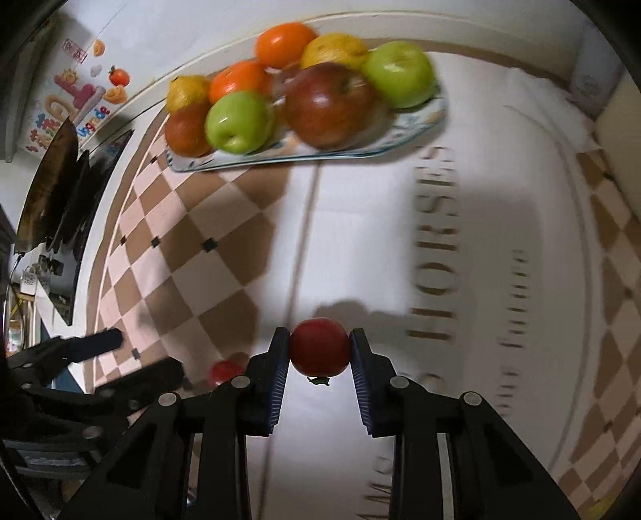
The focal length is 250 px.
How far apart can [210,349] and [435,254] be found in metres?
0.17

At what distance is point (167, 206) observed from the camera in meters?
0.23

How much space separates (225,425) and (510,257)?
0.18 m

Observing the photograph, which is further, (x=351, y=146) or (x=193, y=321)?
(x=193, y=321)

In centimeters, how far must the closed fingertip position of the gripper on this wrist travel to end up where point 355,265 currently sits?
5.4

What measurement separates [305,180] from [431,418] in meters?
0.17

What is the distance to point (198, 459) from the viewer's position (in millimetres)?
150

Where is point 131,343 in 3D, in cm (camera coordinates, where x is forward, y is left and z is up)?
(20.2, 20.1, -7.7)

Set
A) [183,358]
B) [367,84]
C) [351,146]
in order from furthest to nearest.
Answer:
[183,358]
[351,146]
[367,84]

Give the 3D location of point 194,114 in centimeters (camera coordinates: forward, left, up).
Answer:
(17.2, 11.3, 14.5)

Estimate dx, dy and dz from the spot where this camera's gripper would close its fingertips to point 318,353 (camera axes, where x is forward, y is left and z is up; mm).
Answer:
(-22, 1, 0)

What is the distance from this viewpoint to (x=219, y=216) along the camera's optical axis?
0.649ft

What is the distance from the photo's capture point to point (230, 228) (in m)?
0.19

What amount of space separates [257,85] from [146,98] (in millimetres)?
379

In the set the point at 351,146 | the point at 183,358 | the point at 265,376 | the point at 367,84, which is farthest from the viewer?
the point at 183,358

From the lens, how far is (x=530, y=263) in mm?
122

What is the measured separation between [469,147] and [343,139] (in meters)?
0.11

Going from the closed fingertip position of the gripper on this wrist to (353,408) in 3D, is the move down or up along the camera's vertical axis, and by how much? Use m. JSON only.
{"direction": "down", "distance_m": 0.048}

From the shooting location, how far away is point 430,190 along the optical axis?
15.3 centimetres

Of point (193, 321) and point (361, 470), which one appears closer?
point (361, 470)

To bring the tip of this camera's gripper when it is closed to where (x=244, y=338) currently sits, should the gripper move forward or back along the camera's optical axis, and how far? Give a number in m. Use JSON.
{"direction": "forward", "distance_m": 0.037}

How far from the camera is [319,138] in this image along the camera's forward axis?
0.14m

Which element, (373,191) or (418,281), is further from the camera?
(373,191)

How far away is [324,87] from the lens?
11.5 centimetres

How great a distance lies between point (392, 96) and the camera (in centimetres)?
13.3

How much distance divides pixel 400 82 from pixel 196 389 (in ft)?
0.89

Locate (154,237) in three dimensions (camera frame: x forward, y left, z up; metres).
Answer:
(0.221, 0.176, 0.037)
